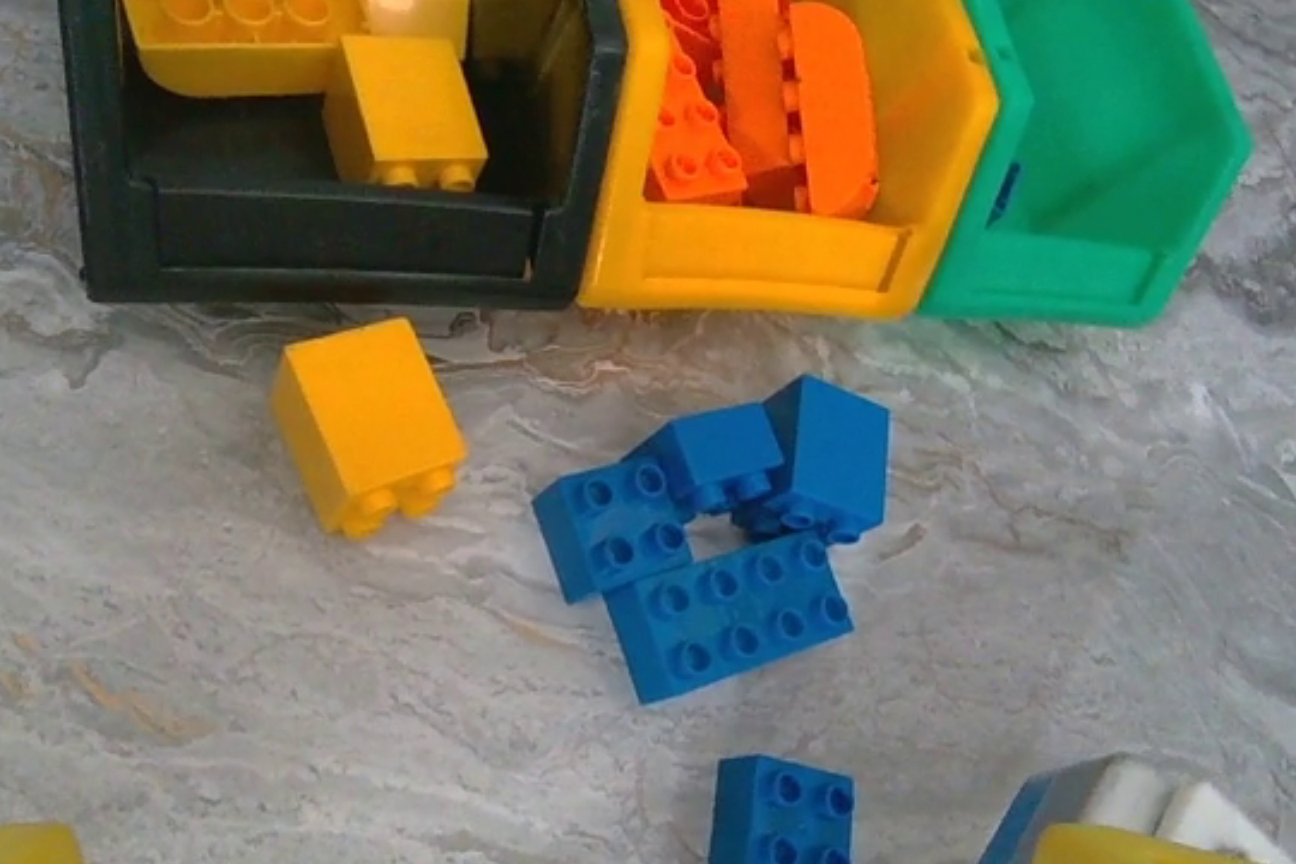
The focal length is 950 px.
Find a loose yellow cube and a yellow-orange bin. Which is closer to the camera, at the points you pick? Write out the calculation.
Loose yellow cube: at (368, 423), depth ≈ 21.8 cm
Yellow-orange bin: at (771, 246), depth ≈ 26.9 cm
Depths: 21.8 < 26.9
Closer: loose yellow cube
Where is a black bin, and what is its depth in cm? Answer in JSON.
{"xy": [318, 246], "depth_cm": 22.1}
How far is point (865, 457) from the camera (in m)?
0.273
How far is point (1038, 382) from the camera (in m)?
0.360
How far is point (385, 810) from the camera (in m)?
0.225
